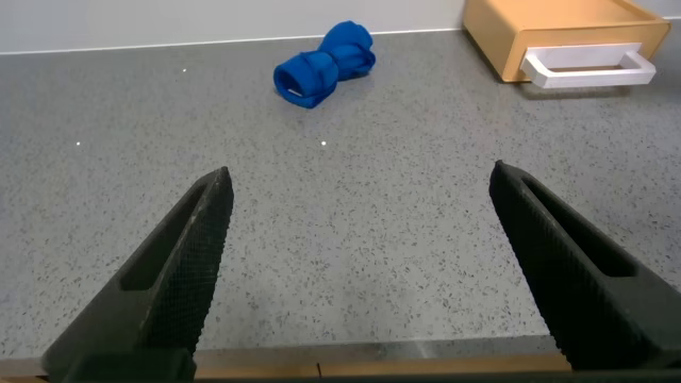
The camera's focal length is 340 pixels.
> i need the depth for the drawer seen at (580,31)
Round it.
Roughly 44 centimeters
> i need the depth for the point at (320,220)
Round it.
Roughly 33 centimeters
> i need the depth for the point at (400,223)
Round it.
Roughly 33 centimeters
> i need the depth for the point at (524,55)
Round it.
Roughly 46 centimeters
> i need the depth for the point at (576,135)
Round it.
Roughly 41 centimeters
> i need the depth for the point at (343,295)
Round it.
Roughly 28 centimeters
